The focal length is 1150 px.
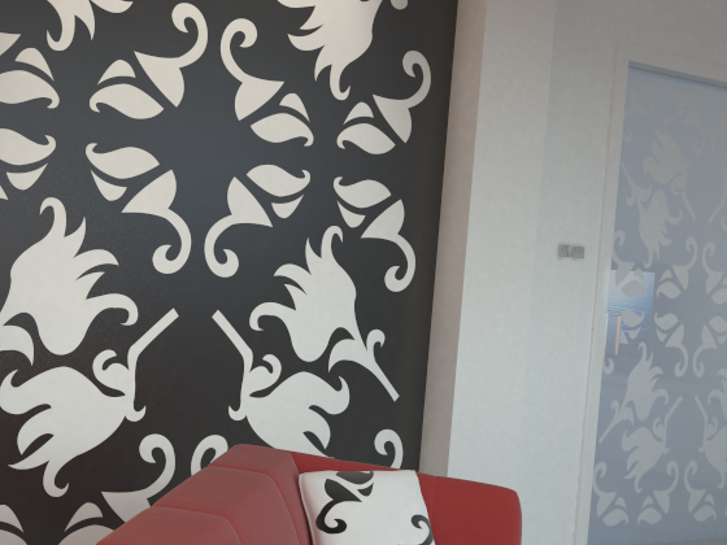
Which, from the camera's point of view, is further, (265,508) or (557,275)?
(557,275)

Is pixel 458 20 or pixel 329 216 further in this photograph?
pixel 458 20

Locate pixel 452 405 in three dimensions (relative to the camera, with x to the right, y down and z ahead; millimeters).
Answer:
(385, 580, 5050)

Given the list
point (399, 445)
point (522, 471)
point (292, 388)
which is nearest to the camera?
point (292, 388)

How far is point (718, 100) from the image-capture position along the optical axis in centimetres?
636

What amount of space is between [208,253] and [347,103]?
91 centimetres

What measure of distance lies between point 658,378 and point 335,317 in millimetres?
2146

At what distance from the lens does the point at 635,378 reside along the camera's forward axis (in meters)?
6.11

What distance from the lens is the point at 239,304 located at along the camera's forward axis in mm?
4647

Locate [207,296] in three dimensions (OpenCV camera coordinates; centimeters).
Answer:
(-62, 10, 456)

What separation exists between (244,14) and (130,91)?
1.95ft

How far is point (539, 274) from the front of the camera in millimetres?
5567

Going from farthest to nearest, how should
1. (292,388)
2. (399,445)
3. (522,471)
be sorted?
1. (522,471)
2. (399,445)
3. (292,388)

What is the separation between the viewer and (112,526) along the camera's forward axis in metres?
4.37

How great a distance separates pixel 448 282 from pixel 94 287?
163 centimetres

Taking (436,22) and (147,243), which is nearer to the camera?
(147,243)

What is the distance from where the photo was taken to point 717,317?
645cm

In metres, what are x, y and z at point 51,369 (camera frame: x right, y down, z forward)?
(-1.16, 0.36, 4.21)

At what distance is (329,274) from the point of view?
16.0 feet

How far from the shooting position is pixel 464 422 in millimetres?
5084

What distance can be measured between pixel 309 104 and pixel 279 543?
228 cm

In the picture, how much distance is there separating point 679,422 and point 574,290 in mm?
1161

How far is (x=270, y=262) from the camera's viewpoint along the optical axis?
186 inches
